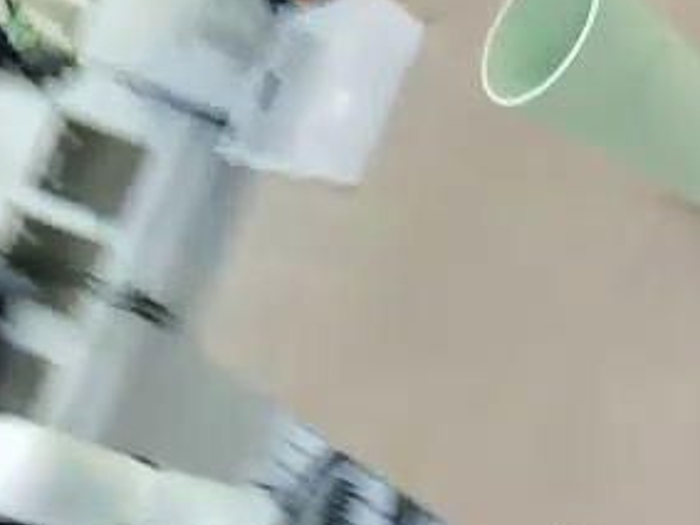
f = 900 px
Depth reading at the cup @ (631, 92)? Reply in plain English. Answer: 0.42 m from the camera.
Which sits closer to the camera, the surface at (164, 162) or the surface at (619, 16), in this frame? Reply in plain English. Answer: The surface at (619, 16) sits closer.
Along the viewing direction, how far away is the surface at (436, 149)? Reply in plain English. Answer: It's 0.81 m away.
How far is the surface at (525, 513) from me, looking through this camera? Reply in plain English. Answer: It's about 0.54 m away.
